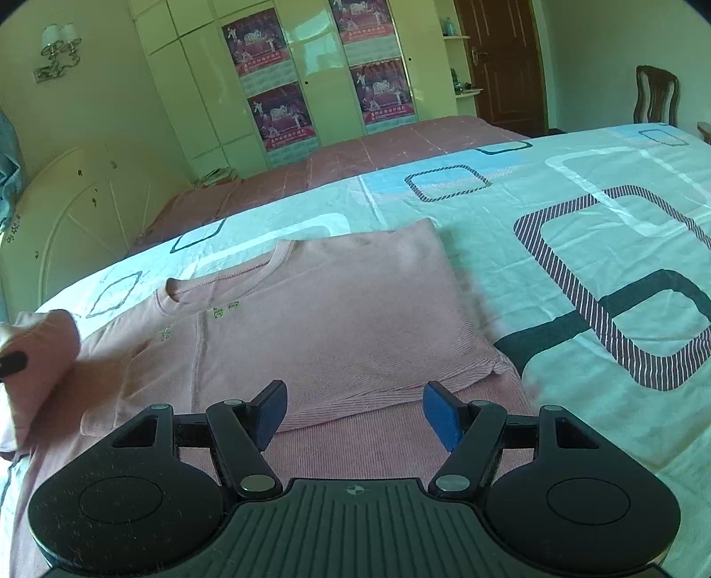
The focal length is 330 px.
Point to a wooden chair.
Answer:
(658,94)

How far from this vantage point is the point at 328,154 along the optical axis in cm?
160.3

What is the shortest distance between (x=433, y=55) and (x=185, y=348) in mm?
2541

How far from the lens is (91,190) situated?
1.08 meters

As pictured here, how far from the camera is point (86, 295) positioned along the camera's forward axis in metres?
0.51

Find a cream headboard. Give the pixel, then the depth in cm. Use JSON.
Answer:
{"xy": [80, 214], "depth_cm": 100.6}

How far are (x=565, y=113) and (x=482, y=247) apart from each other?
10.835 ft

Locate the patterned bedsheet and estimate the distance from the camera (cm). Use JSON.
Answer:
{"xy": [578, 231], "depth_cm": 28.9}

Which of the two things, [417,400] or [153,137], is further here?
[153,137]

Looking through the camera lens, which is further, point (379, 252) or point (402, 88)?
point (402, 88)

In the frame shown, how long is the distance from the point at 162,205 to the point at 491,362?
6.809 ft

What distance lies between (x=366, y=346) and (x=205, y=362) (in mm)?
150

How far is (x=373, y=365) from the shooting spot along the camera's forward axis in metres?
0.23

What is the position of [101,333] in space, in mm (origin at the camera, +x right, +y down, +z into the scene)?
(-366, 35, 376)

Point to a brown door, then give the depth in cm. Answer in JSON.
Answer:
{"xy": [507, 62], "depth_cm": 218.7}

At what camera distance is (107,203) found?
1.19 meters

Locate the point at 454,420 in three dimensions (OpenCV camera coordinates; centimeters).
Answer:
(3.0, 3.4, 9.5)

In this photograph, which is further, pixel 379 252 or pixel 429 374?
pixel 379 252

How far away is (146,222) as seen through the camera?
1.52 metres

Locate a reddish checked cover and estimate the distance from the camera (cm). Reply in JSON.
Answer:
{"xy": [356, 156], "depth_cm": 144.0}

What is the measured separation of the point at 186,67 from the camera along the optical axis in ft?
5.44

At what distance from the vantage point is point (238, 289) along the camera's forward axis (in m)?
0.36
